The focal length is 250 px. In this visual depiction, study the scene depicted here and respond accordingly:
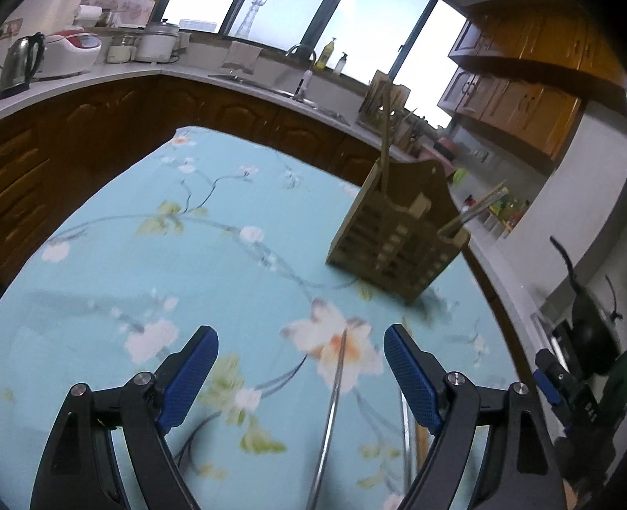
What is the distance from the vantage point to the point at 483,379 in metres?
0.30

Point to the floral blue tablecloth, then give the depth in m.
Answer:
[188,254], 0.240 m

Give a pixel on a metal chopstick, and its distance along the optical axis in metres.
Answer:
(331, 409), 0.187 metres

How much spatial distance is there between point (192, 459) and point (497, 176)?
5.719 feet

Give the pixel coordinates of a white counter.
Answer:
(107, 74)

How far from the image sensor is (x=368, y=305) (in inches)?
12.16

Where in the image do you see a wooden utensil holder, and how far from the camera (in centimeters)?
(397,237), 29.6 centimeters

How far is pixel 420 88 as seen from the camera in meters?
1.54

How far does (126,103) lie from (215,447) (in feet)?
4.42

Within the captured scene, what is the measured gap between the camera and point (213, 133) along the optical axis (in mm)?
502

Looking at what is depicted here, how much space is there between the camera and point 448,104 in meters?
1.38

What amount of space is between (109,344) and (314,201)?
390mm

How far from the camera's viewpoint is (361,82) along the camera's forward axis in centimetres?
150.9

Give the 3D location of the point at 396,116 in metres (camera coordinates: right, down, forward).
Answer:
(0.545, -0.892, 1.398)

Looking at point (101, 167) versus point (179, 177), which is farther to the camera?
point (101, 167)

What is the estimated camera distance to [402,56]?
1396mm

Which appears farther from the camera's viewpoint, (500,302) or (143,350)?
(500,302)

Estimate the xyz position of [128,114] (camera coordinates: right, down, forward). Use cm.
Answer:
(-89.2, -70.2, 83.9)

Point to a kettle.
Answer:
(19, 66)

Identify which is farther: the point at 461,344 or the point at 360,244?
the point at 461,344

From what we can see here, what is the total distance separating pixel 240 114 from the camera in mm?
1092

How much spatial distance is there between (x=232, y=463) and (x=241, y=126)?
1326 mm
